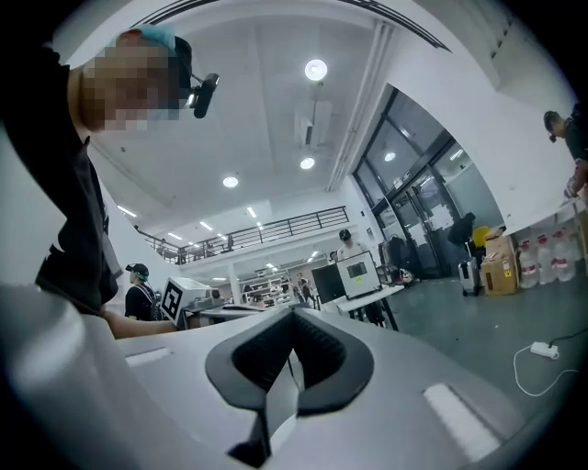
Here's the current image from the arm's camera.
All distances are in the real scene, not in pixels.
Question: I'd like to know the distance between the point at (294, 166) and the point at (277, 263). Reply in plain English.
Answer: Roughly 13.5 feet in a straight line.

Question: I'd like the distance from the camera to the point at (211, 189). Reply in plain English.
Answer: Somewhere near 16.4 feet.

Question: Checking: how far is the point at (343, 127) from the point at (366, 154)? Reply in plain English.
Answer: About 4.1 feet.

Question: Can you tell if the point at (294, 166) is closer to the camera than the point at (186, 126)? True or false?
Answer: False

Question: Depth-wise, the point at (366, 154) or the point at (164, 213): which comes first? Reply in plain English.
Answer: The point at (366, 154), by the look of it.

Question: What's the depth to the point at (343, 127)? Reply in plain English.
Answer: About 12.5 feet.

